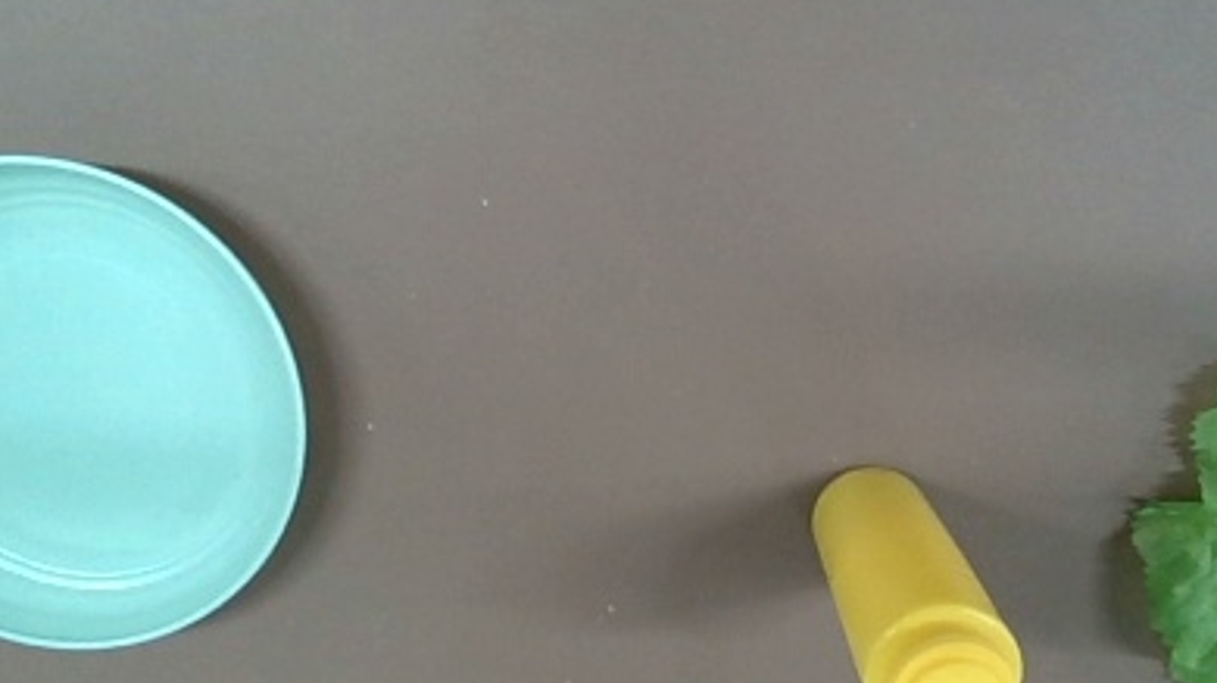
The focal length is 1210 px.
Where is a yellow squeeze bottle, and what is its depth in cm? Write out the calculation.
Position in the image: (934, 647)
Edges: (852, 656), (978, 581)
Span in the image = √((978 - 852)² + (656 - 581)²) = 147 px
True span ≈ 4.7 cm
Distance from the camera = focal length · true span / span in the image = 1210 · 4.7 / 147 = 38.7 cm
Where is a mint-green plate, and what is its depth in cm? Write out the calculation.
Position in the image: (45, 382)
Edges: (46, 160), (46, 644)
Span in the image = 644 - 160 = 484 px
True span ≈ 19.7 cm
Distance from the camera = focal length · true span / span in the image = 1210 · 19.7 / 484 = 49.2 cm
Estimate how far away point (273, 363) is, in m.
0.469
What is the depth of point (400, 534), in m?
0.500
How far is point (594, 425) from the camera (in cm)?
48.7
